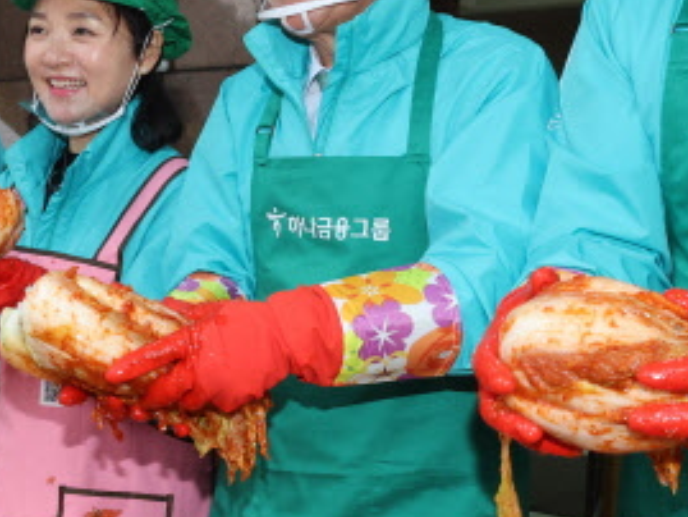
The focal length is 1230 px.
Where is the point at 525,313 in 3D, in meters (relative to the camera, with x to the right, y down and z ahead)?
(0.21, 0.06, 1.47)

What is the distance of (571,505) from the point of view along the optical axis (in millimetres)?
7167

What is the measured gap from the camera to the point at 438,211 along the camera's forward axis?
2.26m

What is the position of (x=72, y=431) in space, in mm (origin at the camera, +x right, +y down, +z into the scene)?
(-630, 400, 2821)

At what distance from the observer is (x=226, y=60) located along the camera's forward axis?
4.59 m

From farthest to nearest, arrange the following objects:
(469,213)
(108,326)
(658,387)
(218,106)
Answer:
1. (218,106)
2. (469,213)
3. (108,326)
4. (658,387)

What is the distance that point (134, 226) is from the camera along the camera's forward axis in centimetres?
294

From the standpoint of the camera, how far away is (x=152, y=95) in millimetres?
3135

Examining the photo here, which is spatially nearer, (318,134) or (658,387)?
(658,387)

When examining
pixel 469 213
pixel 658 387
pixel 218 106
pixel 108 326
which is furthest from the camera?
pixel 218 106

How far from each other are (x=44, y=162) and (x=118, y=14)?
0.44m

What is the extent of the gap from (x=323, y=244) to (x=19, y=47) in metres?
3.25

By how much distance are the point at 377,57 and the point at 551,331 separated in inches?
44.2

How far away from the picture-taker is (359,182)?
2.35 meters

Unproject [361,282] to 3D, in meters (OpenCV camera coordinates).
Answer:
(0.03, 0.04, 2.01)

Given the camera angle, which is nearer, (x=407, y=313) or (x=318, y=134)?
(x=407, y=313)

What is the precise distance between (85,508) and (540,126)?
134 cm

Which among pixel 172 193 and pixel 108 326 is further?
pixel 172 193

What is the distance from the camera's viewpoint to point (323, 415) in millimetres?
2370

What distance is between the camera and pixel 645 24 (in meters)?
1.98

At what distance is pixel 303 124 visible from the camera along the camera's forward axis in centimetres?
251

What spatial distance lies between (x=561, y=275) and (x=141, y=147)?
5.43 ft

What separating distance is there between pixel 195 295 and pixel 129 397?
49 centimetres
